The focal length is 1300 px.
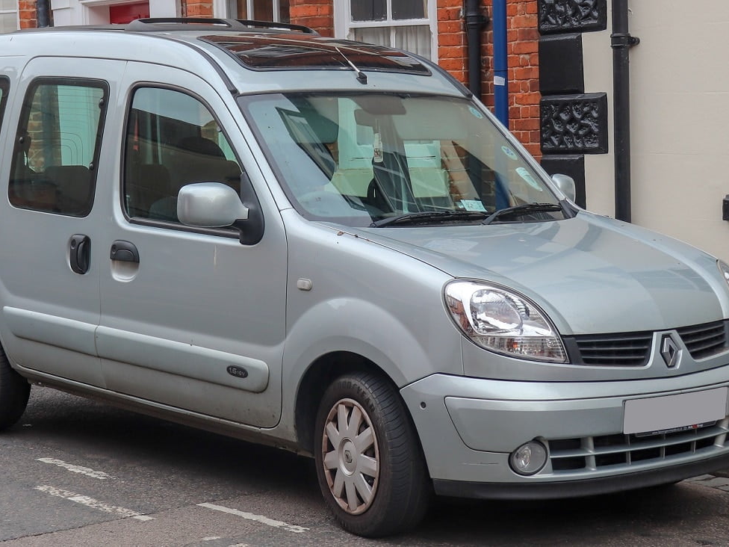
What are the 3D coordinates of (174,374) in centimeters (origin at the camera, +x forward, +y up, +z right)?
(586, -46, -86)

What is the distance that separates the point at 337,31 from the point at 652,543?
7.17m

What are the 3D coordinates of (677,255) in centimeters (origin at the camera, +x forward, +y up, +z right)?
(554, 8, 132)

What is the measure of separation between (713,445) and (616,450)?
1.85 feet

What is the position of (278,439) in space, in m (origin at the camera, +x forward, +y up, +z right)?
(5.54, -0.71, -0.37)

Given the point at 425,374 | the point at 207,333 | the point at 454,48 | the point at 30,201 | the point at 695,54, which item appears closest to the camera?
the point at 425,374

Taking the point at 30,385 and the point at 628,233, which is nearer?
the point at 628,233

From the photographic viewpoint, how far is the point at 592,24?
9299mm

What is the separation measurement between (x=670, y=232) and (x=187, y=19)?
3695 millimetres

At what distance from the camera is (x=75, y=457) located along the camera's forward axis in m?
6.68

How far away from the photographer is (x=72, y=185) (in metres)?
6.47

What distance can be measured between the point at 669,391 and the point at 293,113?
2067mm

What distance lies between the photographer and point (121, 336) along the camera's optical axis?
6073mm

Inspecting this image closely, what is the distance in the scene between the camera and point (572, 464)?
15.8 feet

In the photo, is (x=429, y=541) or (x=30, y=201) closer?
(x=429, y=541)

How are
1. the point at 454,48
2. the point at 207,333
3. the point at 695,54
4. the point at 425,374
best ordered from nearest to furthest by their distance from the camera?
the point at 425,374 → the point at 207,333 → the point at 695,54 → the point at 454,48

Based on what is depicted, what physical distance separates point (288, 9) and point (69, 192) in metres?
6.18

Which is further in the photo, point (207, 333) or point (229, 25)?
point (229, 25)

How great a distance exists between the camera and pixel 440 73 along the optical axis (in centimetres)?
654

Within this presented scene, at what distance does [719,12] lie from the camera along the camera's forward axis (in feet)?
28.1

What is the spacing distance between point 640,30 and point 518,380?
4988mm

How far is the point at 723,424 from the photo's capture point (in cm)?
520

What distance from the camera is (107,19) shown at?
14.6 m
